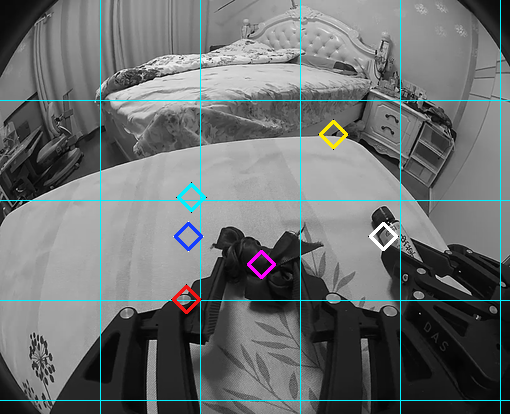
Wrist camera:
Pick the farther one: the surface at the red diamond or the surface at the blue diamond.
surface at the blue diamond
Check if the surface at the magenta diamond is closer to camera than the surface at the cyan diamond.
yep
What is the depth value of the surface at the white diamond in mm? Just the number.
141
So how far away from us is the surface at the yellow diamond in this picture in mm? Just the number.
1144
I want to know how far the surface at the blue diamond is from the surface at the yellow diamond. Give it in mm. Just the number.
1260
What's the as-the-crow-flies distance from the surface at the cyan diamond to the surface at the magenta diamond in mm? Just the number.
105
